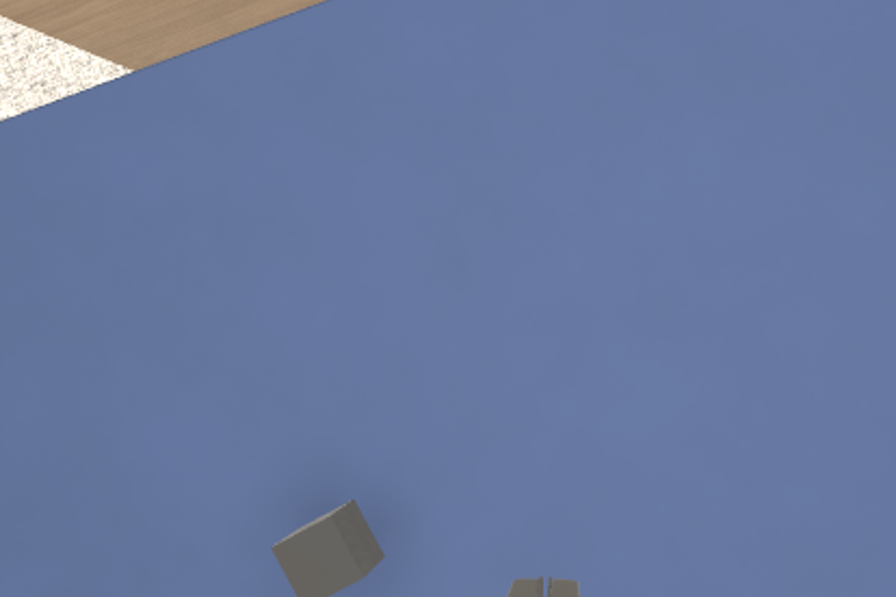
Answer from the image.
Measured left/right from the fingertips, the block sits 0.118 metres to the left.
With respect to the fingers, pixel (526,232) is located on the left.
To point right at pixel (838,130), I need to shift 0.119 metres to the right and 0.049 metres up.
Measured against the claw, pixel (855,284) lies right.
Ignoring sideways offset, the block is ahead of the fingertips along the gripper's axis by 0.216 metres.
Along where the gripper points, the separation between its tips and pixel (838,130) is 0.293 metres.
